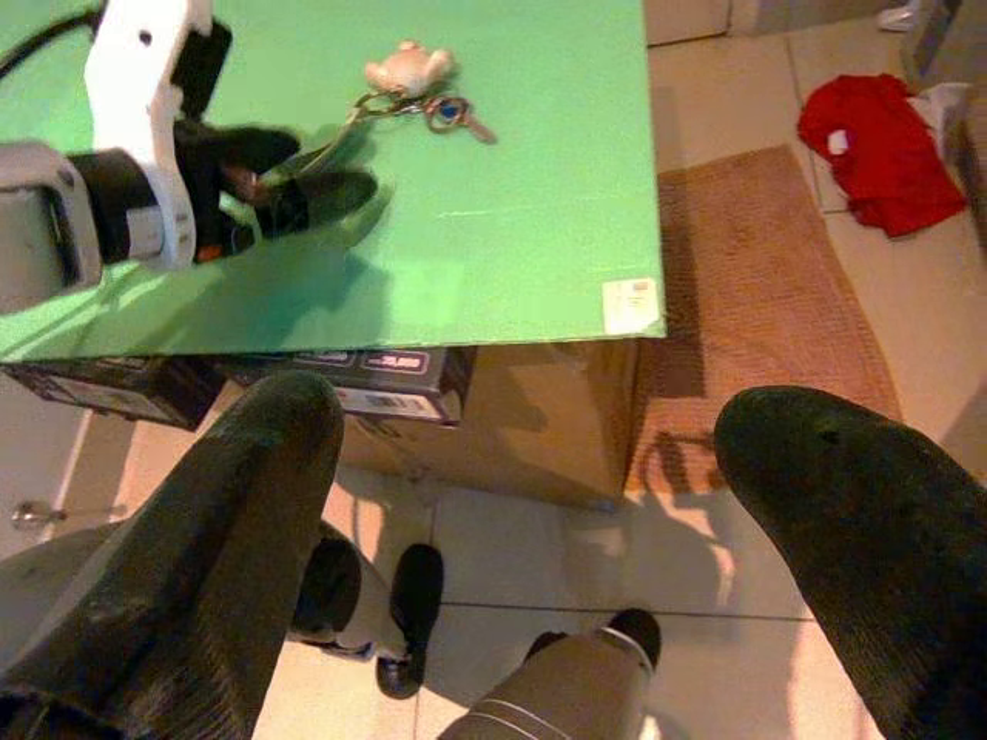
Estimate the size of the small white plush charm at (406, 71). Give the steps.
True size ≈ 4.4 cm
Edge pixels: (379, 89), (442, 49)
Apparent size = √((442 − 379)² + (89 − 49)²) = 75 px
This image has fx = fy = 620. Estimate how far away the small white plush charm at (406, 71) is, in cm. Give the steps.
Depth = focal length × true size ÷ apparent size = 620 × 4.4 ÷ 75 = 36.4 cm
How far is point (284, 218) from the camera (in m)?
0.337
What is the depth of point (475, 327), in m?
0.301
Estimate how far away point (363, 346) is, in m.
0.310
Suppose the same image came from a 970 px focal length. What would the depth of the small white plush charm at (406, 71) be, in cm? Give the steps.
Depth = focal length × true size ÷ apparent size = 970 × 4.4 ÷ 75 = 56.9 cm
